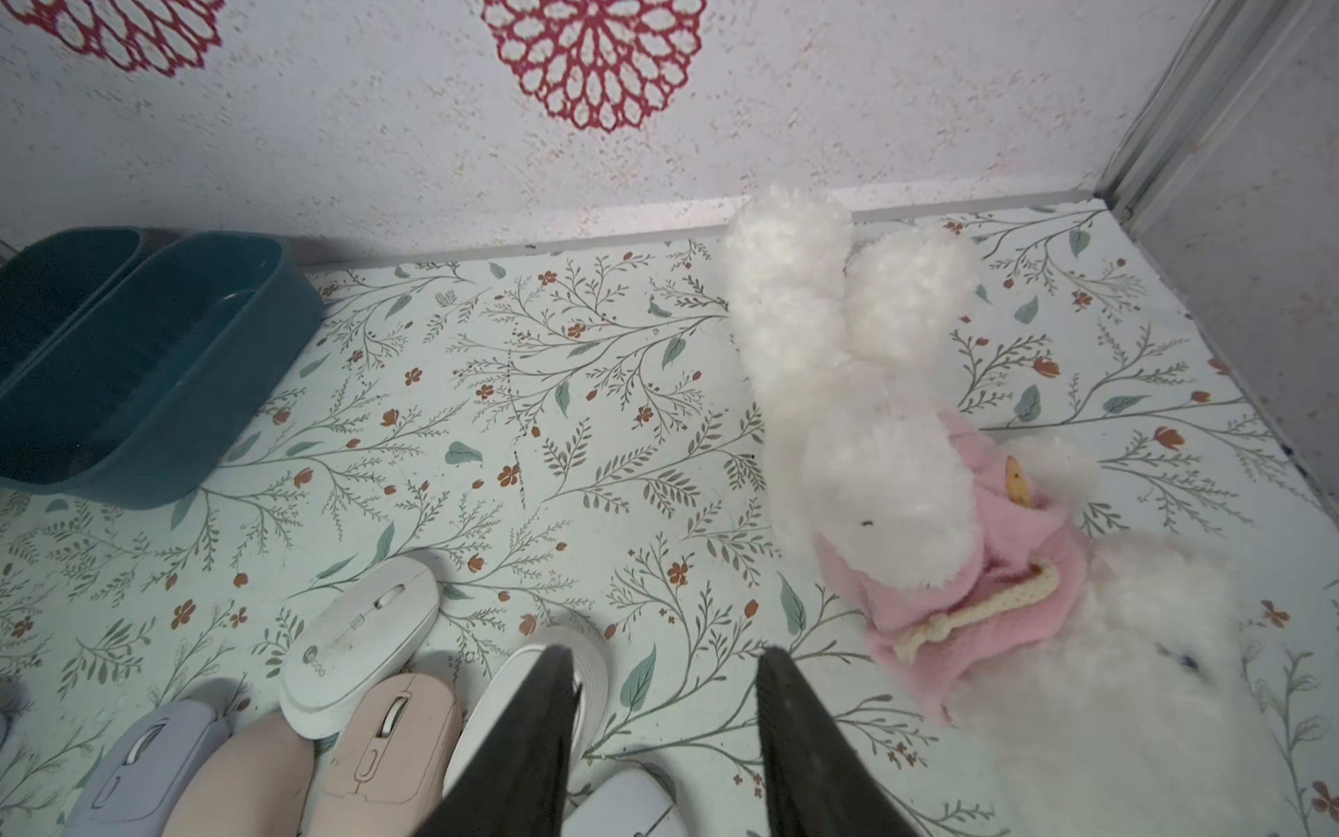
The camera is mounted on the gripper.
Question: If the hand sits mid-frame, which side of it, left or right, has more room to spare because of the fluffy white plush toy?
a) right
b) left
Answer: b) left

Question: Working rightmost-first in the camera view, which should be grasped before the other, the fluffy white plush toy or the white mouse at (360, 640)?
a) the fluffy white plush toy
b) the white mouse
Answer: a) the fluffy white plush toy

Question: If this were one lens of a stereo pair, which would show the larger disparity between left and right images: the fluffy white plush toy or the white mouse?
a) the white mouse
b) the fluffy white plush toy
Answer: b) the fluffy white plush toy

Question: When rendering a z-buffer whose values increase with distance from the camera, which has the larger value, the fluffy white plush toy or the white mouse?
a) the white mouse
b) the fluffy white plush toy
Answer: a) the white mouse

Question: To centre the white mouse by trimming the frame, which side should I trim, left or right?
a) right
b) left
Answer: a) right

